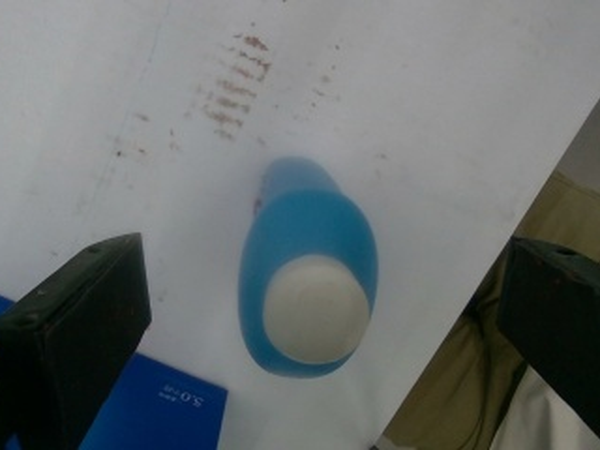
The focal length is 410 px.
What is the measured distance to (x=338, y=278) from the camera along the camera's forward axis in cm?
11.9

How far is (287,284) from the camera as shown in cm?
12.1

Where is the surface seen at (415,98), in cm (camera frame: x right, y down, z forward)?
(8.2, -9.1, 29.6)

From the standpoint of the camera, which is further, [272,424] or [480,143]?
[272,424]

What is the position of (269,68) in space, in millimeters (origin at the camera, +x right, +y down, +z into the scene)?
(-22, -109, 284)

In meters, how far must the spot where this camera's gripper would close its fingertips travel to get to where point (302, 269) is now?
0.011

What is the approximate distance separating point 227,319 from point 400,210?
159 mm

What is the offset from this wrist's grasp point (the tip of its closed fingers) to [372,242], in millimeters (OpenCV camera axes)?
(22, -1, 37)

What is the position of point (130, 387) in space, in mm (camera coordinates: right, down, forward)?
(-123, 117, 287)

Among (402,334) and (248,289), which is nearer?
(248,289)

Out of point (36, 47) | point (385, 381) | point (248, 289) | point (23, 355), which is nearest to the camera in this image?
point (23, 355)

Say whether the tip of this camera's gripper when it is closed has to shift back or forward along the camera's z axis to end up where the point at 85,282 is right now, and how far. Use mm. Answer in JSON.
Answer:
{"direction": "back", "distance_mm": 42}

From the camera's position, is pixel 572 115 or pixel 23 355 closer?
pixel 23 355

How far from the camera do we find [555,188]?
0.438 metres

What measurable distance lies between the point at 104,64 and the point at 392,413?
0.357 meters

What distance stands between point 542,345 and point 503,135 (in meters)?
0.260

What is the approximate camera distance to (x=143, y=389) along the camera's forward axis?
29.2 cm

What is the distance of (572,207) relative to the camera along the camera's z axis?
0.435m

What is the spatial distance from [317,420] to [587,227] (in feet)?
1.112

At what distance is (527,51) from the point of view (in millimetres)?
295

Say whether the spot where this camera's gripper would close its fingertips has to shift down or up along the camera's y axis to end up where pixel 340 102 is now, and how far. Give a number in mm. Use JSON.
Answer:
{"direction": "up", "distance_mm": 95}

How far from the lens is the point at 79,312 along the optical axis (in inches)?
2.65

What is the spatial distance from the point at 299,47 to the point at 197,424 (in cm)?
27.6

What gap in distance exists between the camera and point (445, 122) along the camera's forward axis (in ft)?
0.988

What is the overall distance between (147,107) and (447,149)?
219mm

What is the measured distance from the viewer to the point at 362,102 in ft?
0.963

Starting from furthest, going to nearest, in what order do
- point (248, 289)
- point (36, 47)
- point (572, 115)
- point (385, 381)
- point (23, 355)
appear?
point (385, 381), point (572, 115), point (36, 47), point (248, 289), point (23, 355)
